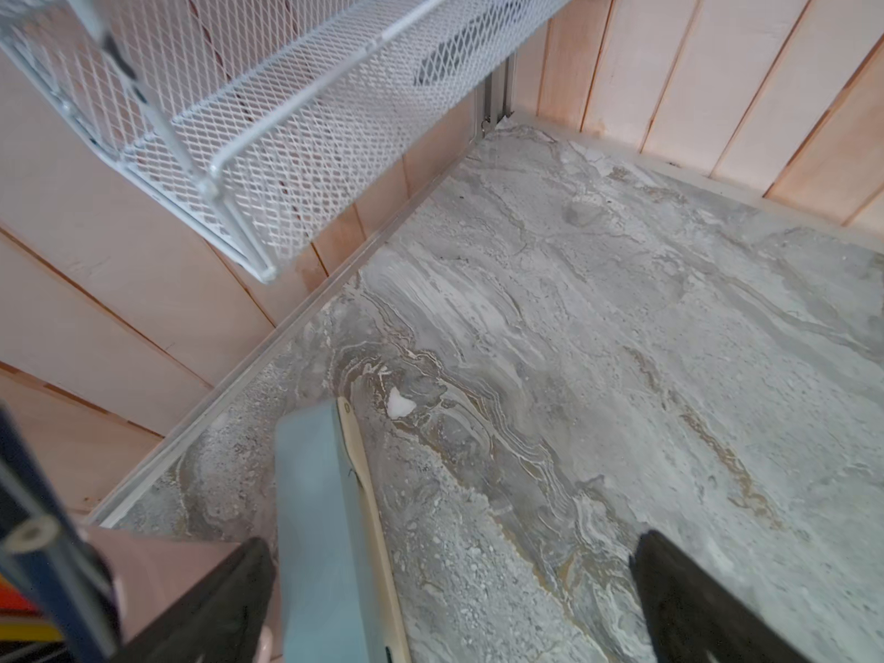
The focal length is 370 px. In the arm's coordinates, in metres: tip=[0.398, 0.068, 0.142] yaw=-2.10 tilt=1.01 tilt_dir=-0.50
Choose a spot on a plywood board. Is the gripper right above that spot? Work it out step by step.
Plywood board: at (738, 33)
Going straight down, the gripper lands at: (466, 564)
Offset right in the picture ≈ 0.208 m
Offset up in the picture ≈ 0.313 m
Picture right, in the arm's axes = (cos(yaw), sin(yaw)) = (cos(-2.10), sin(-2.10)) = (-0.505, -0.863)
Picture up, in the arm's axes = (-sin(yaw), cos(yaw)) = (0.863, -0.505)
Move = offset right × picture right + offset up × picture up = 0.208 × (-0.505, -0.863) + 0.313 × (0.863, -0.505) = (0.165, -0.338) m
New position = tip + move = (0.398, 0.068) + (0.165, -0.338) = (0.563, -0.270) m
Distance to move = √(0.165² + (-0.338)²) = 0.376 m
Lined up (within 0.02 m)? 0.376 ≥ 0.02, so no
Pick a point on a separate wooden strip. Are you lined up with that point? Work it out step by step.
Separate wooden strip: at (837, 33)
Going straight down, the gripper lands at: (466, 564)
Offset right in the picture ≈ 0.254 m
Offset up in the picture ≈ 0.282 m
Picture right, in the arm's axes = (cos(yaw), sin(yaw)) = (cos(-2.10), sin(-2.10)) = (-0.505, -0.863)
Picture up, in the arm's axes = (-sin(yaw), cos(yaw)) = (0.863, -0.505)
Move = offset right × picture right + offset up × picture up = 0.254 × (-0.505, -0.863) + 0.282 × (0.863, -0.505) = (0.115, -0.362) m
New position = tip + move = (0.398, 0.068) + (0.115, -0.362) = (0.513, -0.294) m
Distance to move = √(0.115² + (-0.362)²) = 0.380 m
Lined up (within 0.02 m)? 0.380 ≥ 0.02, so no
